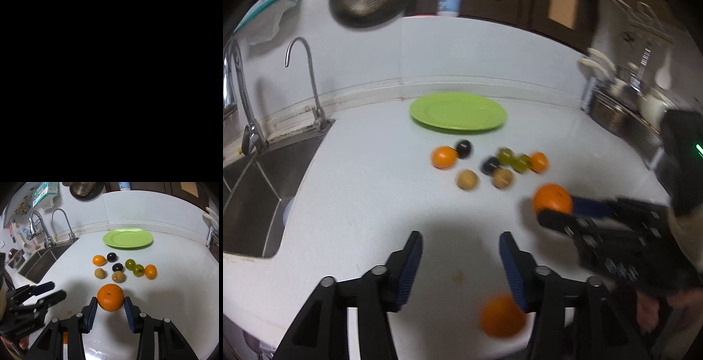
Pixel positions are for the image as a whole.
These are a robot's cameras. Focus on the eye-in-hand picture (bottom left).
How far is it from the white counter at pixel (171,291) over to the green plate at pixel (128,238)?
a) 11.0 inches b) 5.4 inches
a)
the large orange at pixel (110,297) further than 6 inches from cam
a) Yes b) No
b)
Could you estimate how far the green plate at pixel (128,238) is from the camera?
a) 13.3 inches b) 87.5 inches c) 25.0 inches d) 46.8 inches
a)
